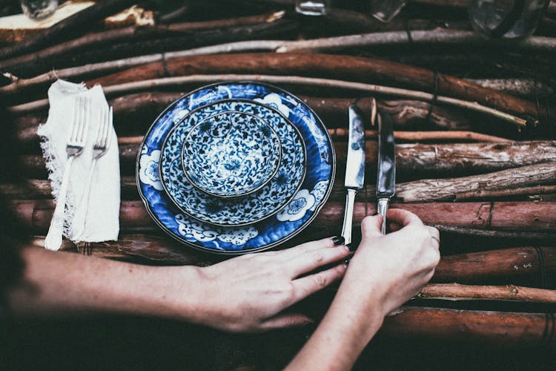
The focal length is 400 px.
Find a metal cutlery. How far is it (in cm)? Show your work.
Location: (71, 154)
Edges: (50, 249), (84, 98)
Size in the image = sqrt((84 - 50)^2 + (249 - 98)^2) = 155 px
Actual size: about 21.4 cm
Distance = focal length * actual size / size in the image = 400 * 21.4 / 155 = 55.2 cm
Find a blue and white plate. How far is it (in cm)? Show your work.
Location: (267, 225)
Edges: (139, 190), (333, 157)
Size in the image = sqrt((333 - 139)^2 + (190 - 157)^2) = 197 px
Actual size: about 25.5 cm
Distance = focal length * actual size / size in the image = 400 * 25.5 / 197 = 51.8 cm
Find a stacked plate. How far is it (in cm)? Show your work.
Location: (236, 168)
Edges: (138, 181), (333, 153)
Size in the image = sqrt((333 - 138)^2 + (181 - 153)^2) = 197 px
Actual size: about 26.2 cm
Distance = focal length * actual size / size in the image = 400 * 26.2 / 197 = 53.2 cm
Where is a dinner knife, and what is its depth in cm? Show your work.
Location: (353, 168)
Edges: (348, 243), (358, 108)
Size in the image = sqrt((358 - 348)^2 + (243 - 108)^2) = 135 px
Actual size: about 18.2 cm
Distance = focal length * actual size / size in the image = 400 * 18.2 / 135 = 53.9 cm
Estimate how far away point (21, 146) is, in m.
0.616
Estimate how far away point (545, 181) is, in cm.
54.8
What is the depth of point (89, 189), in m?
0.549
